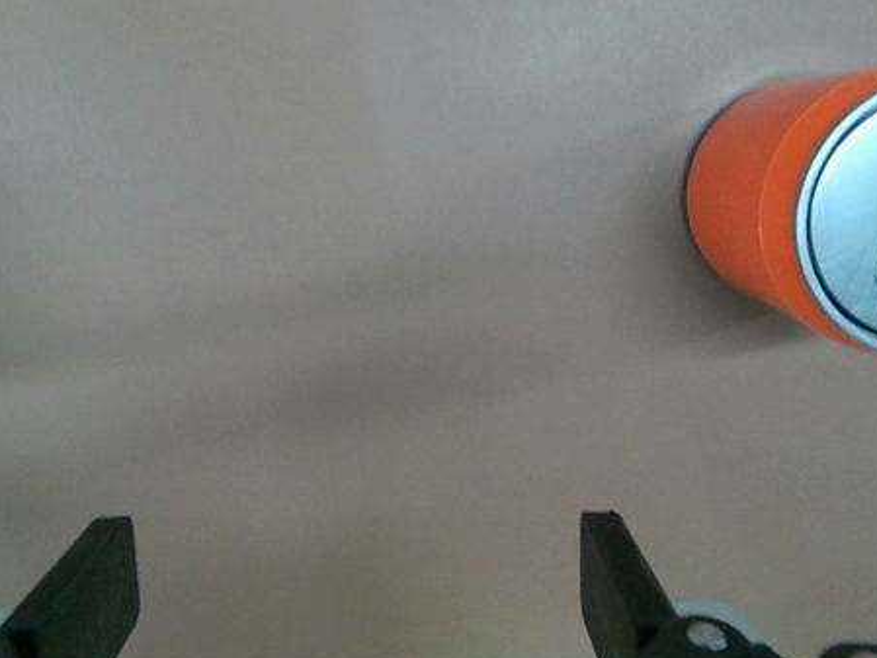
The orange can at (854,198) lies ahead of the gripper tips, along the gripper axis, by 0.262 m.
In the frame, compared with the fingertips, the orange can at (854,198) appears higher.
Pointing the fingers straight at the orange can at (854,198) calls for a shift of 0.263 m to the right and 0.058 m up.
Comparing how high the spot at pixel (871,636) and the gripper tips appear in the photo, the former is lower.
